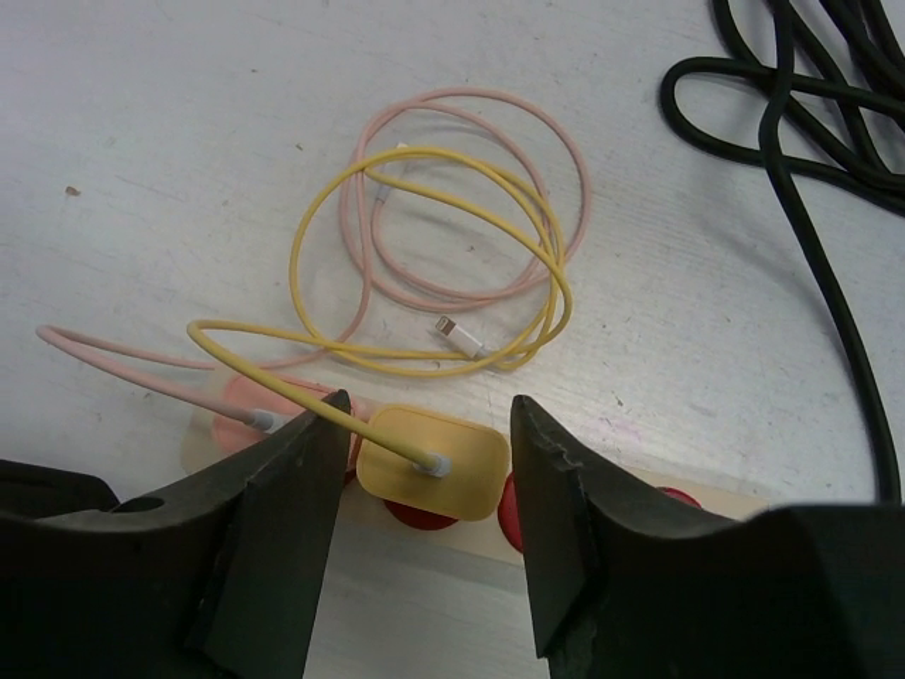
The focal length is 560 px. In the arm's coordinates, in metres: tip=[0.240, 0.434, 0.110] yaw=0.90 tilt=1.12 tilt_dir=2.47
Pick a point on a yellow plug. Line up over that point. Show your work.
Yellow plug: pixel (431, 460)
Where the gripper would land: (431, 415)
Offset right in the image ≈ 0.001 m
Offset up in the image ≈ -0.013 m
Image right, in the arm's axes = (cos(yaw), sin(yaw)) = (cos(0.90), sin(0.90)) = (0.622, 0.783)
Image up, in the arm's axes = (-sin(yaw), cos(yaw)) = (-0.783, 0.622)
Move = offset right × image right + offset up × image up = 0.001 × (0.622, 0.783) + (-0.013) × (-0.783, 0.622) = (0.011, -0.007) m
Target = tip + move = (0.240, 0.434) + (0.011, -0.007) = (0.251, 0.427) m
Length of the move = √(0.011² + (-0.007)²) = 0.013 m
Lined up before the move (within 0.02 m)? 0.013 < 0.02, so yes
